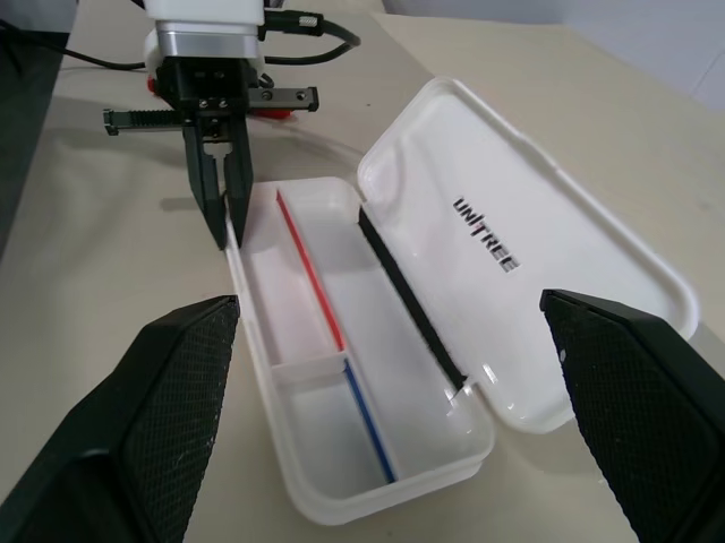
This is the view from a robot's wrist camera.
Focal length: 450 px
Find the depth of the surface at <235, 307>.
It's 0.102 m away.
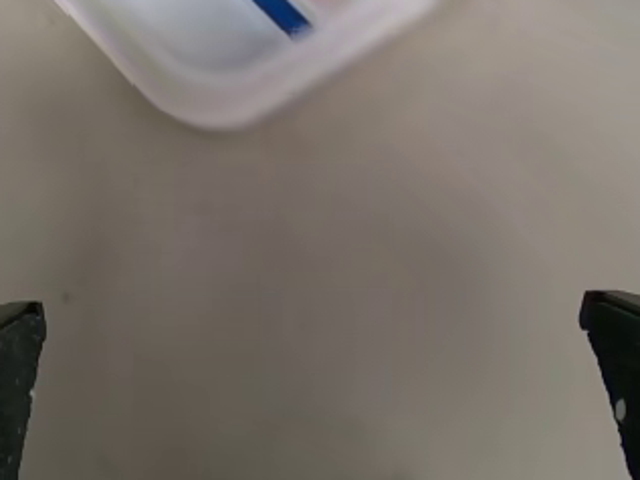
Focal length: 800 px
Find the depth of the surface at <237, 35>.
It's 0.211 m away.
